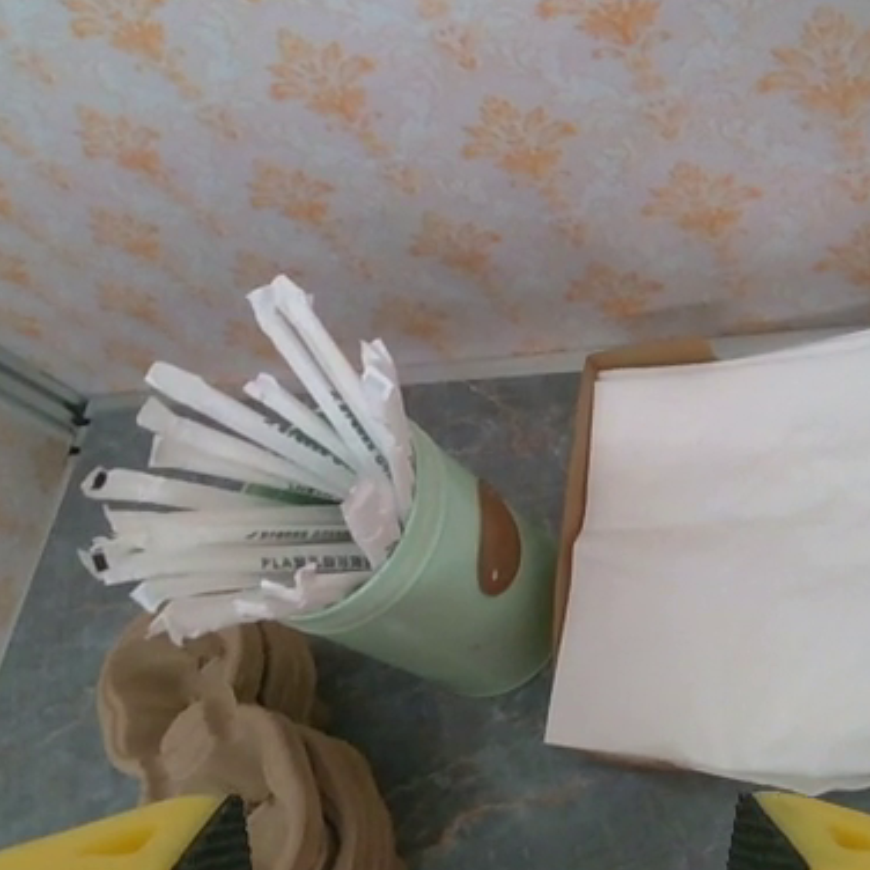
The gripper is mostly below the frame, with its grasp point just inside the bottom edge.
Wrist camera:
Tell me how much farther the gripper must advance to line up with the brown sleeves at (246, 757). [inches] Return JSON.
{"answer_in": 11.0}
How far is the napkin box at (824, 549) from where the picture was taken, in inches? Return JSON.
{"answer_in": 15.7}
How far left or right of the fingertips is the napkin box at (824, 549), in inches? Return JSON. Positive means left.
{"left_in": -5.9}
